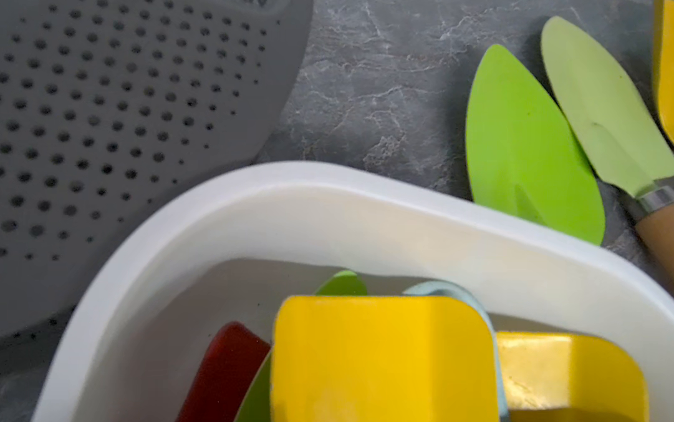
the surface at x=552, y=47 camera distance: 24 centimetres
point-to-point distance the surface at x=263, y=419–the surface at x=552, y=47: 23 centimetres
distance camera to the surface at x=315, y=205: 9 centimetres
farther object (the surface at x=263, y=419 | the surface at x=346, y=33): the surface at x=346, y=33
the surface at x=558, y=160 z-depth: 21 centimetres
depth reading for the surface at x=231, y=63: 10 centimetres
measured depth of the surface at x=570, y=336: 13 centimetres
